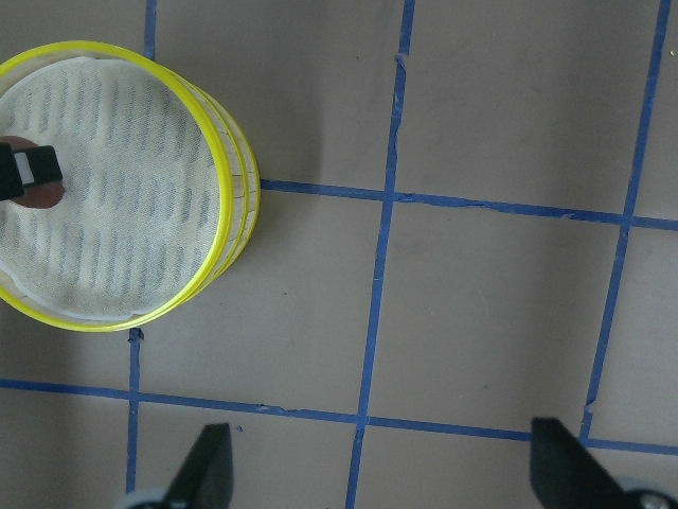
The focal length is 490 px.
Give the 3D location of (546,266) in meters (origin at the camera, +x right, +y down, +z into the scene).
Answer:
(0.206, 0.010, 0.491)

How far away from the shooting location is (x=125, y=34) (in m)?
0.465

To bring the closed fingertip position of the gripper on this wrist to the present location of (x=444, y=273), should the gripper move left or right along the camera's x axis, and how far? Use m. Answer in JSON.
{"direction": "right", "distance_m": 0.092}

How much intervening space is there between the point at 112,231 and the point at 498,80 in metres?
0.371

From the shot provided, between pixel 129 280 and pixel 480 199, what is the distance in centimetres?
32.9

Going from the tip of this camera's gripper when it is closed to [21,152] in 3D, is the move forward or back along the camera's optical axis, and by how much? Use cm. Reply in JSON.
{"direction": "forward", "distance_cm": 16.0}

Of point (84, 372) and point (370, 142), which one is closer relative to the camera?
point (370, 142)

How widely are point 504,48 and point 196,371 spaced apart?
442mm

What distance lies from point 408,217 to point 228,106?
20.5cm

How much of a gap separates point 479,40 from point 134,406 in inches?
19.94

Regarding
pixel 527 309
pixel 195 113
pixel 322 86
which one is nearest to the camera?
pixel 195 113

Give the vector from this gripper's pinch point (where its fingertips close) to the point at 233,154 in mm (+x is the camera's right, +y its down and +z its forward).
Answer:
(-98, -140, 236)

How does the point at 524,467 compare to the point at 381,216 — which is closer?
the point at 381,216

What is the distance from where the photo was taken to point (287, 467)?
0.531 metres

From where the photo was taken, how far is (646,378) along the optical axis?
507 mm

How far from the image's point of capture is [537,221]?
1.589 feet

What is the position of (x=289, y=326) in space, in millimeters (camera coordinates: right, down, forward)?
(-52, 72, 507)

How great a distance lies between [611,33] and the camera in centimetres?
45.4

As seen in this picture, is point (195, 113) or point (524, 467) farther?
point (524, 467)

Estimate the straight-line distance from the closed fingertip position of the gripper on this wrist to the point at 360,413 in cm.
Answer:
37.5

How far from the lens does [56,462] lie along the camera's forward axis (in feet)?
1.751

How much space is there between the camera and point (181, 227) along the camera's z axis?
401mm

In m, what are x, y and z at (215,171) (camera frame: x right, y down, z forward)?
(-0.099, -0.068, 0.392)

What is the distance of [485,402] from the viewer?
1.690 ft

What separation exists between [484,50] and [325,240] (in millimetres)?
234

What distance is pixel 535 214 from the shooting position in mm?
483

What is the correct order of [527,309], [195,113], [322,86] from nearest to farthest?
[195,113] < [322,86] < [527,309]
